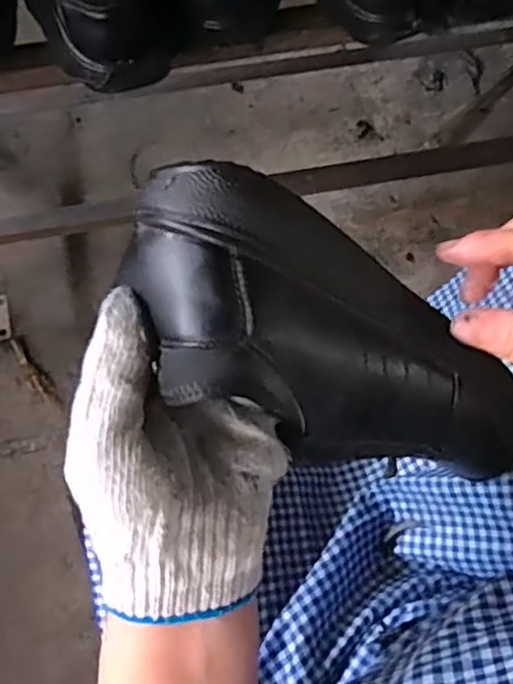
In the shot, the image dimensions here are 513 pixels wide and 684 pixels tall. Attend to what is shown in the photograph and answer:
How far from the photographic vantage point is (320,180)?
85.6cm

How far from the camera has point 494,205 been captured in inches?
41.10

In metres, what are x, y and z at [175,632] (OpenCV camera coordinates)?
(-0.032, 0.119, 0.273)

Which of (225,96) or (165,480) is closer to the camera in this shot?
(165,480)

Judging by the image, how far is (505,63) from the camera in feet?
3.74

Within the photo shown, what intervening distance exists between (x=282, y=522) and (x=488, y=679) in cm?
26.3

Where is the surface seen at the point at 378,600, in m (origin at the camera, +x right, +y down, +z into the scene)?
(0.094, 0.198, 0.491)

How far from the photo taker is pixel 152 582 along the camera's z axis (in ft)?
0.85

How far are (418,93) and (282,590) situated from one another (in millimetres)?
939

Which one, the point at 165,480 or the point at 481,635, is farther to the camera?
the point at 481,635

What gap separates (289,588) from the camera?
0.51 meters

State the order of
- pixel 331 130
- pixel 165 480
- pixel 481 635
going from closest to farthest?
pixel 165 480
pixel 481 635
pixel 331 130

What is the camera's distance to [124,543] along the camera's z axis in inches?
10.00

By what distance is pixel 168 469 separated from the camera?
25.7 centimetres

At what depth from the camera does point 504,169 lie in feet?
3.46

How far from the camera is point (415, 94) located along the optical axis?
1.13 metres

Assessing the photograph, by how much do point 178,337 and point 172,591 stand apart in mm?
101

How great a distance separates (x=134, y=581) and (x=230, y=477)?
0.174ft

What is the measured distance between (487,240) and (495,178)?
2.869 ft

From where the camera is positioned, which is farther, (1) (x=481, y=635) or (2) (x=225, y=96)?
(2) (x=225, y=96)

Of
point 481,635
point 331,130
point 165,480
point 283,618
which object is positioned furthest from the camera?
point 331,130

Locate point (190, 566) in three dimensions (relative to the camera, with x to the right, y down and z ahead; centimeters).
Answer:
(-2.5, 8.9, 26.2)

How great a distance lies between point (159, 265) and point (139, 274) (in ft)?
0.03
